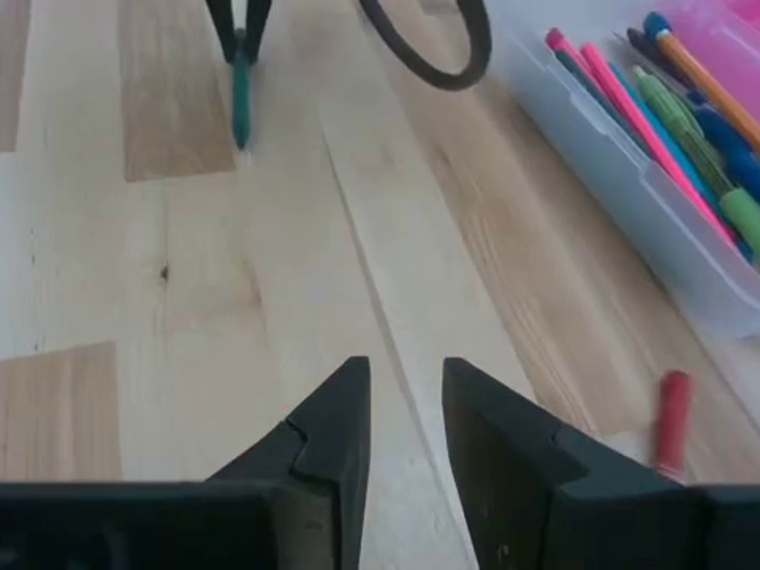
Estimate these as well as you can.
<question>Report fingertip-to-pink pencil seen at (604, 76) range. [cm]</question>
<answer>I'd put it at 24.0 centimetres.</answer>
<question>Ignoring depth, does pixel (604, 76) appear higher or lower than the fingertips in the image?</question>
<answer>In the image, pixel (604, 76) appears higher than the fingertips.</answer>
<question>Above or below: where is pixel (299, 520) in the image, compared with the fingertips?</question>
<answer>Pixel (299, 520) appears below the fingertips in the image.</answer>
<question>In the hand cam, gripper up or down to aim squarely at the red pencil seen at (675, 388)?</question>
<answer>Down, in the camera frame.</answer>
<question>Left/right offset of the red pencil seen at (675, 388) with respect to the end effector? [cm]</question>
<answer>10.8 centimetres to the right, approximately.</answer>
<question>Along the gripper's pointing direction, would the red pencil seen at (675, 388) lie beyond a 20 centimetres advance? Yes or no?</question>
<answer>no</answer>
